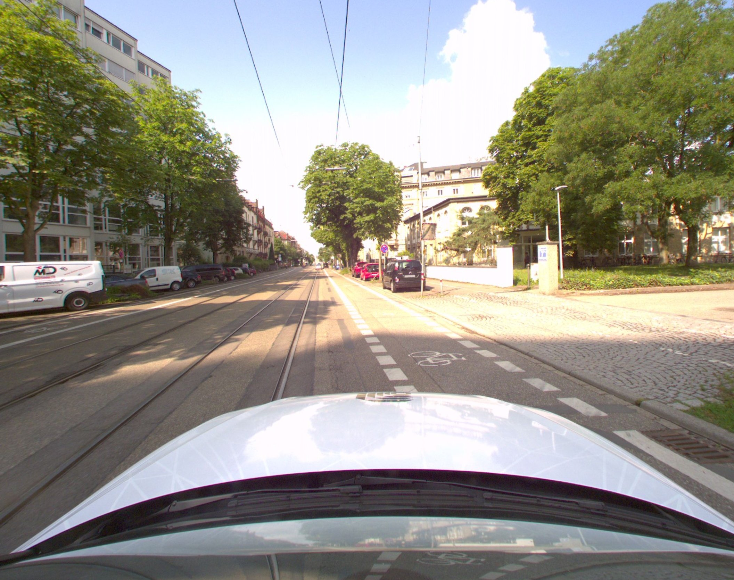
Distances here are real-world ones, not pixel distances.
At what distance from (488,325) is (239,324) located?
252 inches

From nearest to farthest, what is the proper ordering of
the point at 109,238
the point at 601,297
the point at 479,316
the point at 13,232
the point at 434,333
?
the point at 434,333 → the point at 479,316 → the point at 601,297 → the point at 13,232 → the point at 109,238

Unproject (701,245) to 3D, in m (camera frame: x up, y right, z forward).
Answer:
(4.00, 30.31, 29.10)

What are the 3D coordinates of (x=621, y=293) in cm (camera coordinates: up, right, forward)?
(-12, 926, 1192)

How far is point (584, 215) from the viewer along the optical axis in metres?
18.7

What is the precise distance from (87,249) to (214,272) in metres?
9.81

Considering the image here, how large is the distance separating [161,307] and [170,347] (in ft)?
26.5

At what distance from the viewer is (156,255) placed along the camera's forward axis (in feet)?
143

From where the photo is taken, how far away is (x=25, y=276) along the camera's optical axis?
1266cm

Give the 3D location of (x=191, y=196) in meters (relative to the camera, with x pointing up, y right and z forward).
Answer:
(7.17, -13.47, 26.04)

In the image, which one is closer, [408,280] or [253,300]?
[253,300]

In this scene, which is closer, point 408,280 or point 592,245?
point 408,280

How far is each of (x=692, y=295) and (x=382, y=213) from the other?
16571 millimetres

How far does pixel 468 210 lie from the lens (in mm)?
36255

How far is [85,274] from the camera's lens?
13.9m

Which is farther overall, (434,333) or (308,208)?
(308,208)

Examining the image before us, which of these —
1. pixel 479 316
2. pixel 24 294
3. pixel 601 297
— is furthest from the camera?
pixel 24 294

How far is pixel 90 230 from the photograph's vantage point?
28194 millimetres

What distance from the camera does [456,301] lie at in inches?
505

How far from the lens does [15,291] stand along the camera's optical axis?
40.8 feet

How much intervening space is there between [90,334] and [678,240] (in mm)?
41516

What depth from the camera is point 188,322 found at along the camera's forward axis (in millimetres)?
9596

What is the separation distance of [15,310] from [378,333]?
13.7 meters
